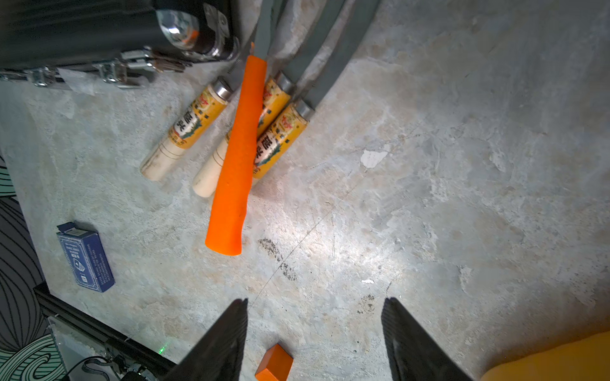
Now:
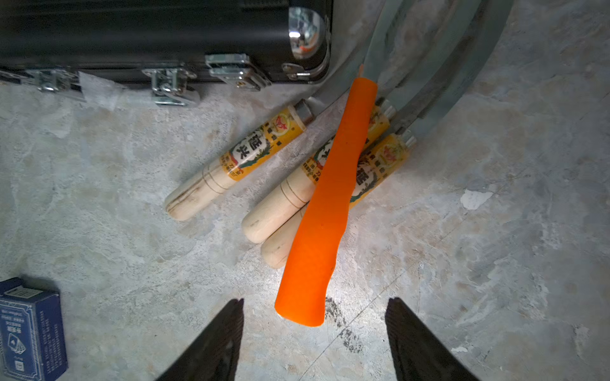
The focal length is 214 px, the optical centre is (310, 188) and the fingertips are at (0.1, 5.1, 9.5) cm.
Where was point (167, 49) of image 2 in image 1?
[98, 49]
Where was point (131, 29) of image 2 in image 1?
[66, 36]
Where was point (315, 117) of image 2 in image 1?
[233, 92]
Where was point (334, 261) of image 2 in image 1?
[245, 210]
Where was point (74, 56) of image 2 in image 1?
[48, 58]
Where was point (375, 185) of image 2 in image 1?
[282, 149]
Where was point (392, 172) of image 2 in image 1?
[298, 137]
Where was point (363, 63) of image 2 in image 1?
[254, 41]
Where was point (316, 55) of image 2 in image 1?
[200, 43]
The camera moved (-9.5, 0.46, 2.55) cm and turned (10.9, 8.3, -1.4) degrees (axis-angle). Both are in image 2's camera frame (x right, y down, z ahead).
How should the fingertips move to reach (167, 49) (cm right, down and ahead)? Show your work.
In image 1: (98, 49)
Lens distortion: small
Corrected for the turn = (98, 49) rotated by (-10.9, -8.3, 1.4) degrees = (59, 79)
Shift in x = 59 - 167 = -108 px
Pixels from centre = 59 - 310 = -251 px
Depth = (focal length * move right - pixels from centre * move ahead) / shift = (214 * (-9.5) - (-251) * 2.55) / (-108) = (-2033 - (-640.05)) / (-108) = -1392.95 / (-108) = 12.9 cm
Right of the camera ≈ -8.7 cm
Down from the camera ≈ -7.8 cm
From the fingertips = (right, down, depth) - fingertips = (-8.7, -7.8, 12.9) - (0.1, 5.1, 9.5) = (-8.8, -12.9, 3.4) cm
Between the fingers? no
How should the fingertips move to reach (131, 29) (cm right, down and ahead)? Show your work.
In image 1: (66, 36)
Lens distortion: small
Corrected for the turn = (66, 36) rotated by (-10.9, -8.3, 1.4) degrees = (23, 63)
Shift in x = 23 - 131 = -108 px
Pixels from centre = 23 - 310 = -287 px
Depth = (focal length * move right - pixels from centre * move ahead) / shift = (214 * (-9.5) - (-287) * 2.55) / (-108) = (-2033 - (-731.85)) / (-108) = -1301.15 / (-108) = 12.0 cm
Right of the camera ≈ -10.1 cm
Down from the camera ≈ -8.3 cm
From the fingertips = (right, down, depth) - fingertips = (-10.1, -8.3, 12.0) - (0.1, 5.1, 9.5) = (-10.2, -13.4, 2.5) cm
Between the fingers? no
